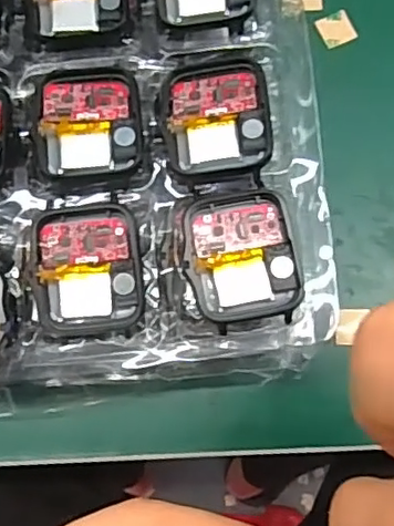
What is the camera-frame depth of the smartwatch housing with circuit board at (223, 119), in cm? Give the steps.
Edge pixels: (216, 65), (216, 174)
Actual size across the line of sight ≈ 3.9 cm
Size in the image = 174 - 65 = 109 px
Focal length ≈ 640 px
Depth = focal length * actual size / size in the image = 640 * 3.9 / 109 = 22.9 cm
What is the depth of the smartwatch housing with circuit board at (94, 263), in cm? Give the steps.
Edge pixels: (89, 208), (89, 335)
Actual size across the line of sight ≈ 4.4 cm
Size in the image = 335 - 208 = 127 px
Depth = focal length * actual size / size in the image = 640 * 4.4 / 127 = 22.2 cm
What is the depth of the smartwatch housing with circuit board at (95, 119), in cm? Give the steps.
Edge pixels: (88, 74), (88, 177)
Actual size across the line of sight ≈ 3.7 cm
Size in the image = 177 - 74 = 103 px
Depth = focal length * actual size / size in the image = 640 * 3.7 / 103 = 23.0 cm
